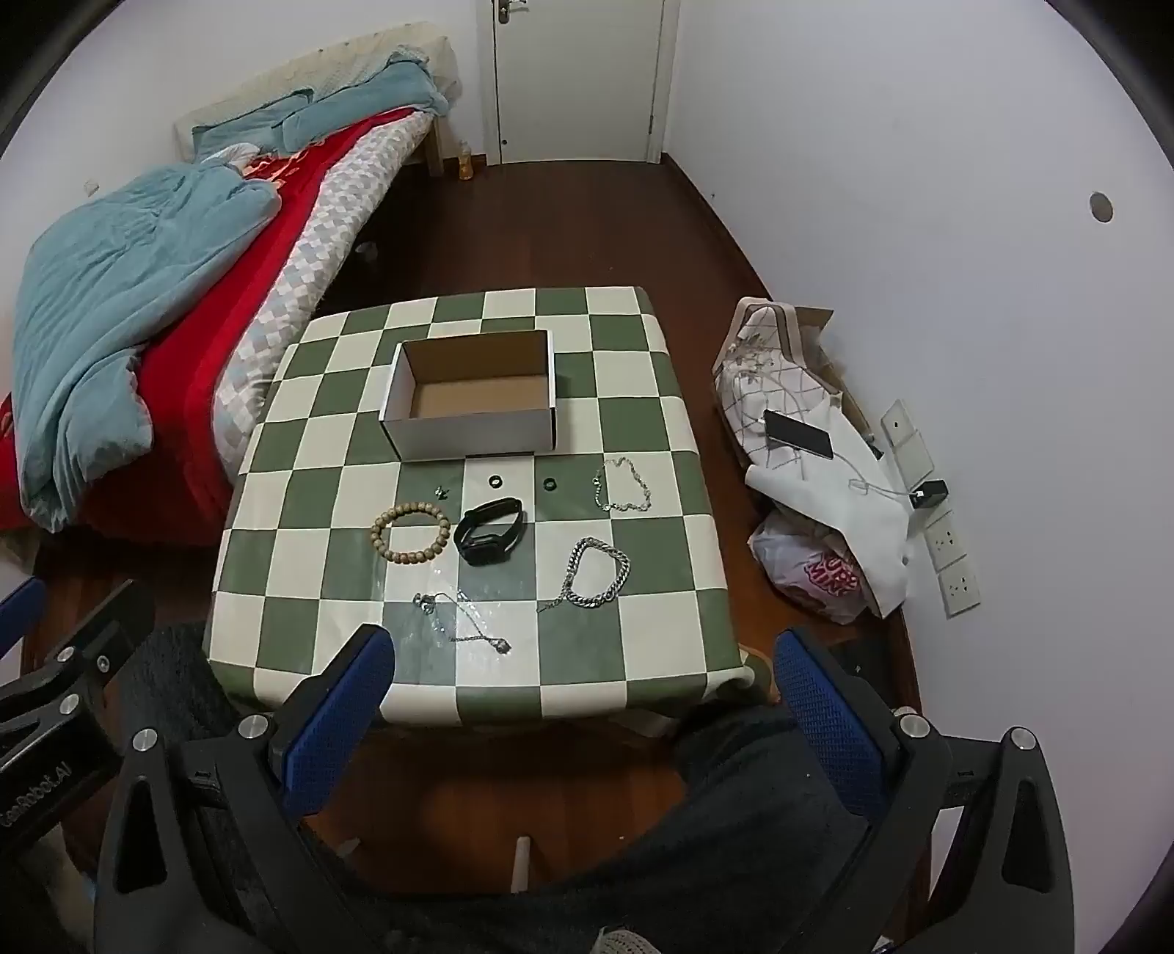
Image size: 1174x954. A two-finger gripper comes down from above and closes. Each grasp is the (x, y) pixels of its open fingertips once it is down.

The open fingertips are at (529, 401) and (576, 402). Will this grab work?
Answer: Yes

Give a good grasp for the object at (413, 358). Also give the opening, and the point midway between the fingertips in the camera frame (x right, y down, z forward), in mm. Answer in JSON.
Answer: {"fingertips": [[533, 388], [570, 382]], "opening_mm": 41, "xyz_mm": [-35, -123, 481]}

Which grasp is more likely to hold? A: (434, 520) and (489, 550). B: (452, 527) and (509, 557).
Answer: B

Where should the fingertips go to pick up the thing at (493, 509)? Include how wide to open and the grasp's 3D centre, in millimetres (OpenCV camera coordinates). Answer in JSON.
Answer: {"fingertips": [[480, 502], [503, 563]], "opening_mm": 70, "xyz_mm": [-90, 32, 434]}

